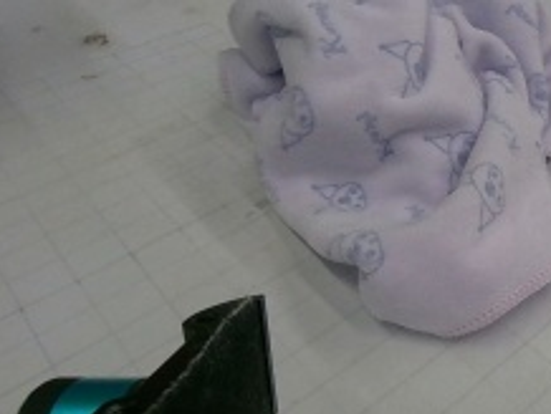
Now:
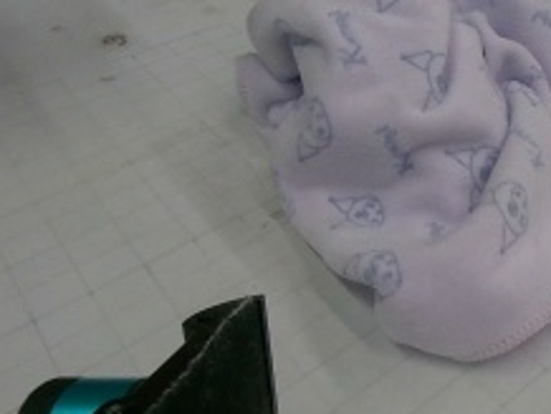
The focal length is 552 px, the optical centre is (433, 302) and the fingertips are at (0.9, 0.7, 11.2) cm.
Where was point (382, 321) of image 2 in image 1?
[366, 300]
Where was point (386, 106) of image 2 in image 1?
[366, 93]
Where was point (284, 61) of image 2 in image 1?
[266, 54]
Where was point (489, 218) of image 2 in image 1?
[467, 198]
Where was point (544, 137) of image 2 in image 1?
[519, 123]
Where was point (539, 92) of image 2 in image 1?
[514, 80]
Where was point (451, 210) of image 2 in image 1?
[430, 193]
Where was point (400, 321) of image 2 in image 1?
[383, 299]
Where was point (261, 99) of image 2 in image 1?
[244, 93]
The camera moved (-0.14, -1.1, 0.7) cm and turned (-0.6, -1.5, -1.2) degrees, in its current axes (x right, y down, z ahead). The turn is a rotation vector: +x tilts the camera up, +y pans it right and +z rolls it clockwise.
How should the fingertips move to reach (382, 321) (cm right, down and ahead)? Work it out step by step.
In image 1: (366, 300)
Lens distortion: small
Corrected for the turn = (366, 300) rotated by (0.6, 1.5, 1.2) degrees = (381, 293)
Disparity in y = 293 − 321 = -28 px
Pixels from centre = 293 − 302 = -9 px
Depth = (focal length × move down − pixels from centre × move ahead) ÷ disparity = (552 × (-1.1) − (-9) × 0.7) ÷ (-28) = (-607.2 − (-6.3)) ÷ (-28) = -600.9 ÷ (-28) = 21.5 cm
Right of the camera = (x − centre x) × depth ÷ focal length = (382 − 433) × 21.5 ÷ 552 = -2.0 cm
Down from the camera = (y − centre y) × depth ÷ focal length = (321 − 302) × 21.5 ÷ 552 = 0.7 cm
Offset = (right, down, depth) − fingertips = (-2.0, 0.7, 21.5) − (0.9, 0.7, 11.2) = (-2.9, 0.0, 10.3) cm
Would closing now pinch that exact spot? no
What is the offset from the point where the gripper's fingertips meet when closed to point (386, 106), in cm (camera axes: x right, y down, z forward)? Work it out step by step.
In image 1: (366, 93)
Lens distortion: small
Corrected for the turn = (366, 93) rotated by (0.6, 1.5, 1.2) degrees = (385, 86)
Disparity in y = 86 − 106 = -20 px
Pixels from centre = 86 − 302 = -216 px
Depth = (focal length × move down − pixels from centre × move ahead) ÷ disparity = (552 × (-1.1) − (-216) × 0.7) ÷ (-20) = (-607.2 − (-151.2)) ÷ (-20) = -456 ÷ (-20) = 22.8 cm
Right of the camera = (x − centre x) × depth ÷ focal length = (386 − 433) × 22.8 ÷ 552 = -1.9 cm
Down from the camera = (y − centre y) × depth ÷ focal length = (106 − 302) × 22.8 ÷ 552 = -8.1 cm
Offset = (right, down, depth) − fingertips = (-1.9, -8.1, 22.8) − (0.9, 0.7, 11.2) = (-2.8, -8.8, 11.6) cm
Would closing now pinch that exact spot? no
